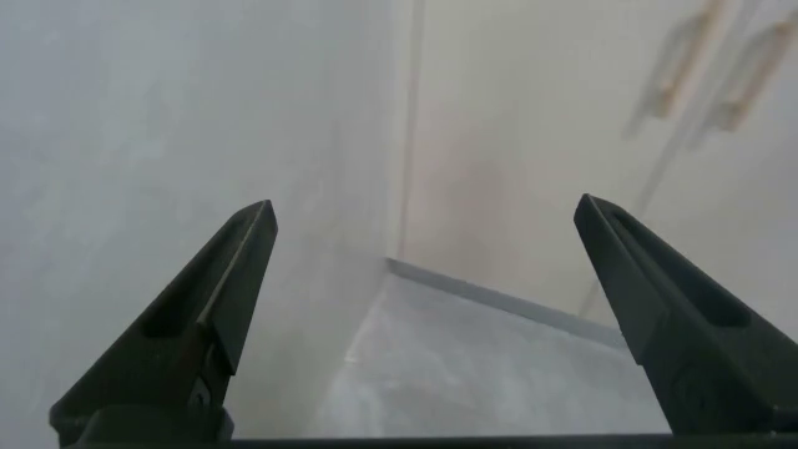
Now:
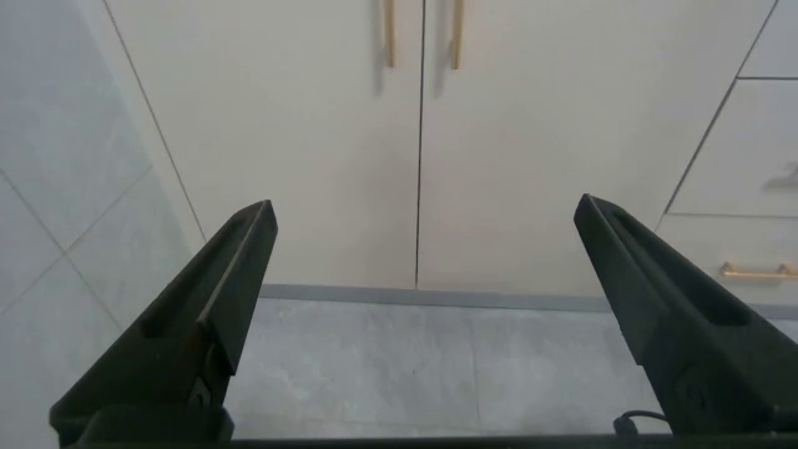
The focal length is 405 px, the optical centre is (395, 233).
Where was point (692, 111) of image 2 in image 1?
out of view
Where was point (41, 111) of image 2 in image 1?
[360, 99]
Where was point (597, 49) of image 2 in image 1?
out of view
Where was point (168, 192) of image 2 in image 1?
[394, 177]
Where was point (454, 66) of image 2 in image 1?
[727, 128]
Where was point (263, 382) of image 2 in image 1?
[421, 360]
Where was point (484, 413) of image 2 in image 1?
out of view
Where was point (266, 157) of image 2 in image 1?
[496, 168]
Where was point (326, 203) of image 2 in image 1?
[532, 220]
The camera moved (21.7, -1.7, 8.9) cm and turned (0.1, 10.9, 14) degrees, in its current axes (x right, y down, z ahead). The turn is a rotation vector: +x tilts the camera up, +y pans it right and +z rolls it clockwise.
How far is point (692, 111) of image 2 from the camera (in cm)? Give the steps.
In image 1: out of view, so can't triangulate
Depth by eye ≈ 54.6 cm
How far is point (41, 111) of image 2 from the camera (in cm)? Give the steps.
In image 1: (360, 99)
Lens distortion: too large to triangulate
Depth by eye ≈ 47.1 cm
